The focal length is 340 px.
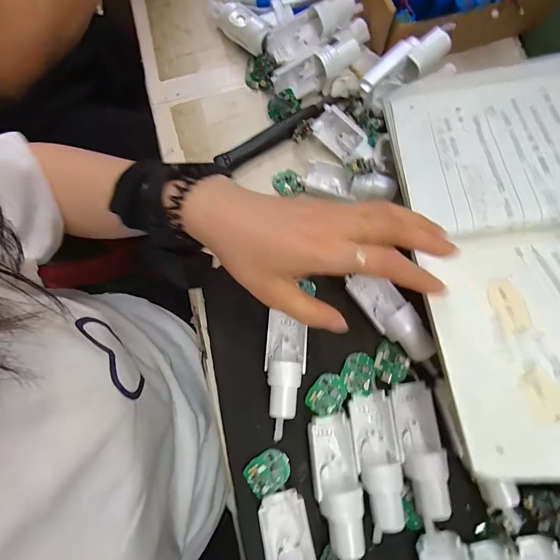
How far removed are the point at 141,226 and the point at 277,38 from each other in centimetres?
26.2

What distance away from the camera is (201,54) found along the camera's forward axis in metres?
0.417

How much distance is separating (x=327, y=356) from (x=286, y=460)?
0.376 ft

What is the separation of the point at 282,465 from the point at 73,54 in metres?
0.647

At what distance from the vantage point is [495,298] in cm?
23.6

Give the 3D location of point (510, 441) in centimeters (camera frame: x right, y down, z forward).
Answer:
(13.9, 9.8, 20.6)

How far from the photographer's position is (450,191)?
0.273 meters

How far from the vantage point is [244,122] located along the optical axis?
0.390 m

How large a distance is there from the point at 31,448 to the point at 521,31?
602mm

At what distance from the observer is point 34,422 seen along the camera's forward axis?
171 millimetres

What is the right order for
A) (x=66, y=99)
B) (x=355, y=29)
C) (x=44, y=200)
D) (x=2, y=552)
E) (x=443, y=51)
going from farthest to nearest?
(x=66, y=99) → (x=355, y=29) → (x=443, y=51) → (x=44, y=200) → (x=2, y=552)

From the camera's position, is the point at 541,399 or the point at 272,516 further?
the point at 272,516

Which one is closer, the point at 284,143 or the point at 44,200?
the point at 44,200

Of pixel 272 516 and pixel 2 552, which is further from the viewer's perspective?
pixel 272 516

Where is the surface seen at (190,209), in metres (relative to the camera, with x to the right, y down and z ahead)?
(-0.057, -0.045, 0.218)

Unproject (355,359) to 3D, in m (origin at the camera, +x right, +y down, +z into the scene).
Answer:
(0.067, 0.071, 0.305)

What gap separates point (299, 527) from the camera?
272 millimetres

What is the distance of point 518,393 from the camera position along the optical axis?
0.690 ft

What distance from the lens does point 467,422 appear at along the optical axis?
217mm

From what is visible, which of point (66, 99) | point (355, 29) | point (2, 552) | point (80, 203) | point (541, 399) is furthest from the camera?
point (66, 99)

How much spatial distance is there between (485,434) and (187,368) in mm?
289

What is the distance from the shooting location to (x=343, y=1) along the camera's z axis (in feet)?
1.154

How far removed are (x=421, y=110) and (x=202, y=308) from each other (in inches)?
10.80
